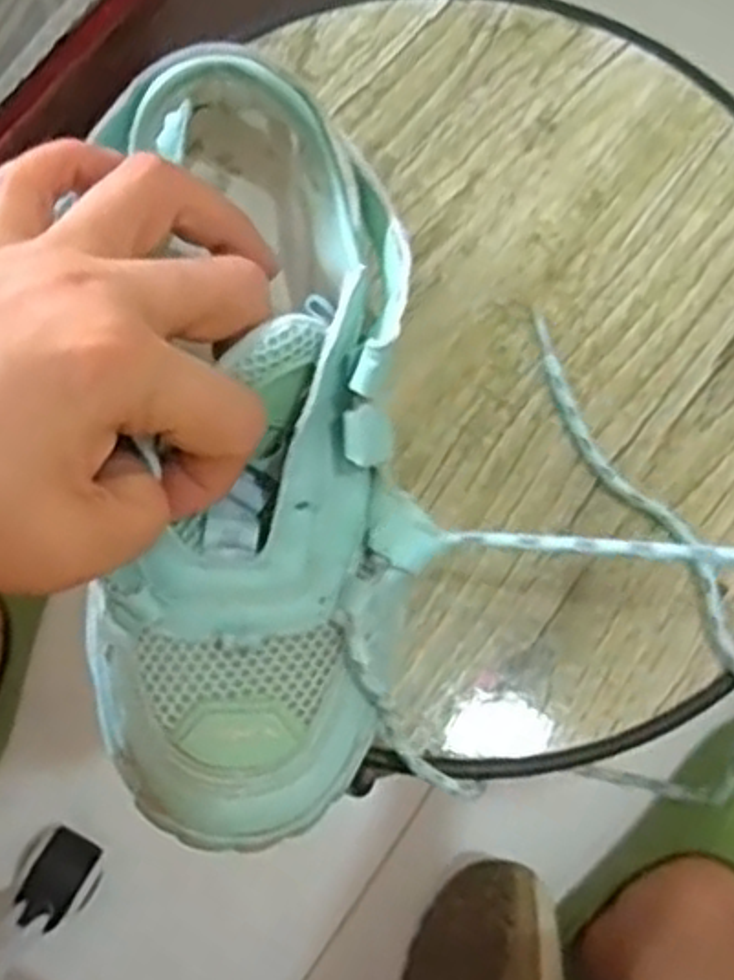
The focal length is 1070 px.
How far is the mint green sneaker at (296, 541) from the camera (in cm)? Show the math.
Edge pixels: (261, 58), (250, 852)
Physical span parallel to the image plane: about 22.6 cm
Span in the image = sqrt((261 - 250)^2 + (852 - 58)^2) = 794 px
Depth = focal length * physical span / span in the image = 1070 * 22.6 / 794 = 30.5 cm
